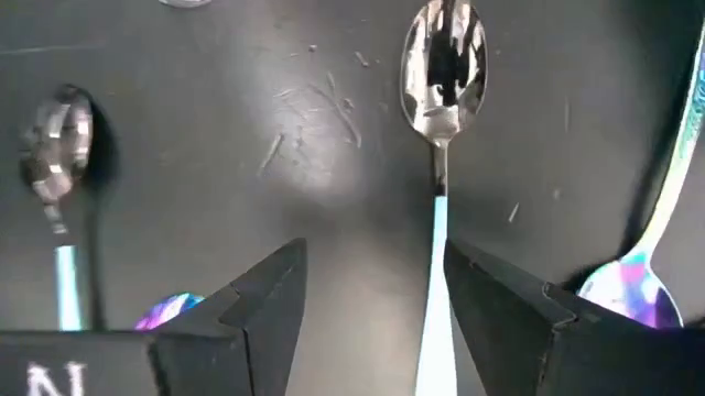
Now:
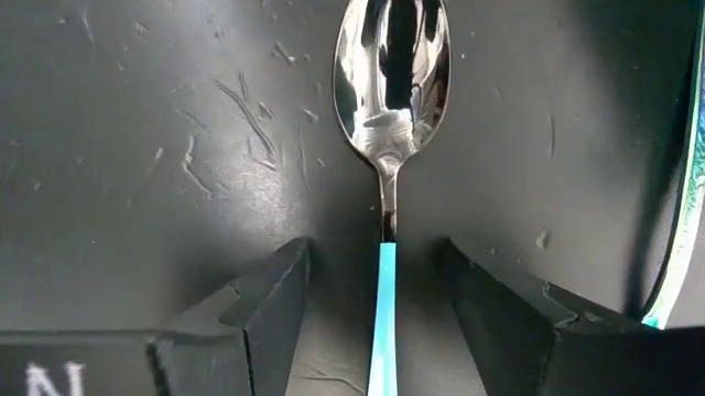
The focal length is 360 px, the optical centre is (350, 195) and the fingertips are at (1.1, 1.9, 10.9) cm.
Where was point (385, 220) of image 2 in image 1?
[438, 182]
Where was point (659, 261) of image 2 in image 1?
[655, 204]
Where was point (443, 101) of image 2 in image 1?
[481, 95]
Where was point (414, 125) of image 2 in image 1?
[460, 113]
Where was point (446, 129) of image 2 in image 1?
[486, 112]
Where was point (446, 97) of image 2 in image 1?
[483, 92]
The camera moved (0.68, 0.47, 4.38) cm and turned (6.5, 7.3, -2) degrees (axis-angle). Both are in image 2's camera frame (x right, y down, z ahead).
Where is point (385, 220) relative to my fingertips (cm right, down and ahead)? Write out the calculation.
Same point in image 1: (438, 182)
Lens distortion: small
With the camera's turn undone = (438, 182) rotated by (-6.5, -7.3, 2) degrees = (390, 225)
Shift in x = 390 - 385 = 5 px, too small to triangulate
Depth by eye: about 10.8 cm
Right of the camera = (x - centre x) * depth / focal length = (385 - 350) * 10.8 / 360 = 1.1 cm
Down from the camera = (y - centre y) * depth / focal length = (220 - 195) * 10.8 / 360 = 0.8 cm
Offset = (right, down, depth) - fingertips = (1.1, 0.8, 10.8) - (1.1, 1.9, 10.9) = (0.0, -1.1, -0.1) cm
If I closed now, would that point be between the fingertips? maybe
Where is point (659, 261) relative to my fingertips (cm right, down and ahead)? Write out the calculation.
Same point in image 1: (655, 204)
Lens distortion: small
With the camera's turn undone = (655, 204) rotated by (-6.5, -7.3, 2) degrees = (585, 252)
Shift in x = 585 - 659 = -74 px
Pixels from centre = 585 - 350 = 235 px
Depth = (focal length * move right - pixels from centre * move ahead) / shift = (360 * 0.68 - 235 * 4.38) / (-74) = (244.8 - 1029.3) / (-74) = -784.5 / (-74) = 10.6 cm
Right of the camera = (x - centre x) * depth / focal length = (659 - 350) * 10.6 / 360 = 9.1 cm
Down from the camera = (y - centre y) * depth / focal length = (261 - 195) * 10.6 / 360 = 1.9 cm
Offset = (right, down, depth) - fingertips = (9.1, 1.9, 10.6) - (1.1, 1.9, 10.9) = (8.0, 0.0, -0.3) cm
If I closed now, would that point be between the fingertips? no
